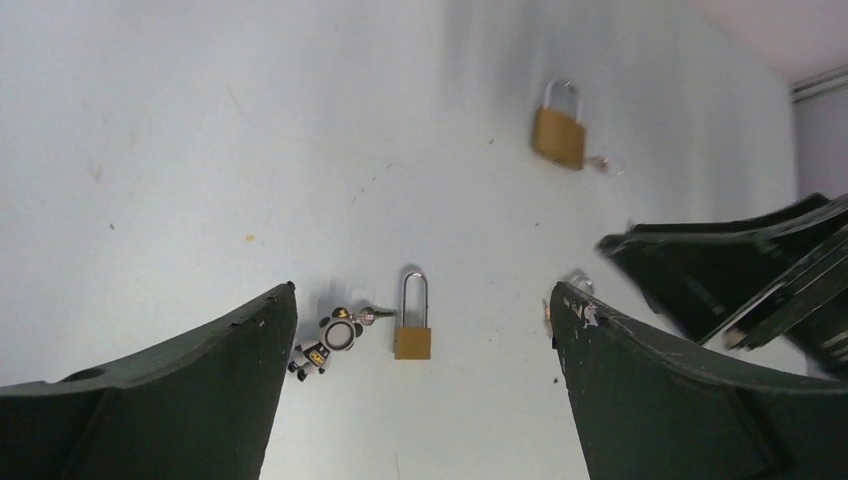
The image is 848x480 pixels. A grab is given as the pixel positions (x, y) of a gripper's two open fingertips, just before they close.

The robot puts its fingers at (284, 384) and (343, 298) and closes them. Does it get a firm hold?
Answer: Yes

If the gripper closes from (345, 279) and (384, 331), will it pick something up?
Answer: No

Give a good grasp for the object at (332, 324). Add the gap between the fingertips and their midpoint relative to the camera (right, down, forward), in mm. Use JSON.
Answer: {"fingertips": [[314, 304], [355, 357]], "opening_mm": 52, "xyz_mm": [-70, 69, 327]}

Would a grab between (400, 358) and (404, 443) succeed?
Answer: No

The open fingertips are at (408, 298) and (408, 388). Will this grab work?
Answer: Yes

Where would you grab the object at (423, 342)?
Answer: [[380, 342], [436, 343]]

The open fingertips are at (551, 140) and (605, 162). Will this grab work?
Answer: No

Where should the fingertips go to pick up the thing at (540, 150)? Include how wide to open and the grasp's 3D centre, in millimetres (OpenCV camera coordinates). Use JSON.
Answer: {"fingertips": [[558, 178], [562, 108]], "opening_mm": 84, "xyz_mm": [146, -107, 470]}

